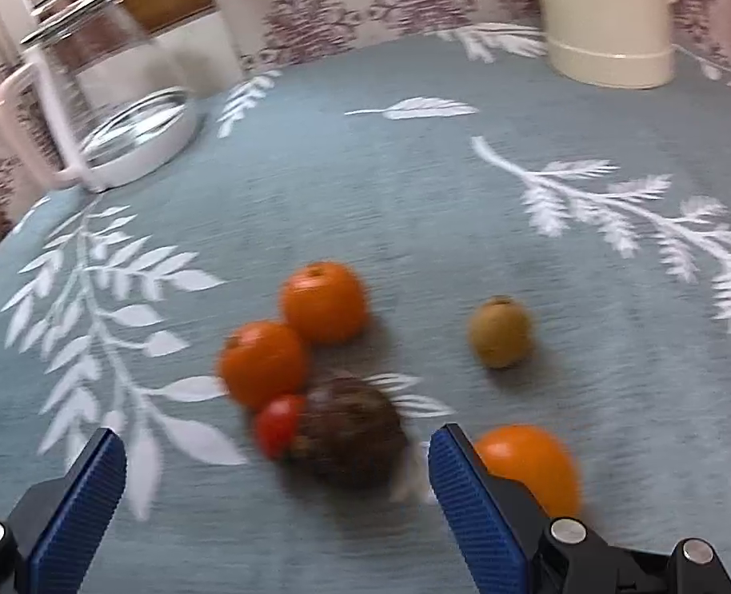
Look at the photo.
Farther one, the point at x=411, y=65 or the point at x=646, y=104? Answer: The point at x=411, y=65.
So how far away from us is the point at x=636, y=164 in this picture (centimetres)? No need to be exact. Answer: ~27cm.
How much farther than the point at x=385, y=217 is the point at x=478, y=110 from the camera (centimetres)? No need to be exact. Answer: ~7cm.
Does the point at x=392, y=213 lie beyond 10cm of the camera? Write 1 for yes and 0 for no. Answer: 1
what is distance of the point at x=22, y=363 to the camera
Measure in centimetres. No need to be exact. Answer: ~27cm.
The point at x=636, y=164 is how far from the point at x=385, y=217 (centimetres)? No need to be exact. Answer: ~17cm.
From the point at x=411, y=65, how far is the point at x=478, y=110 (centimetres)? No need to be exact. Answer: ~14cm.
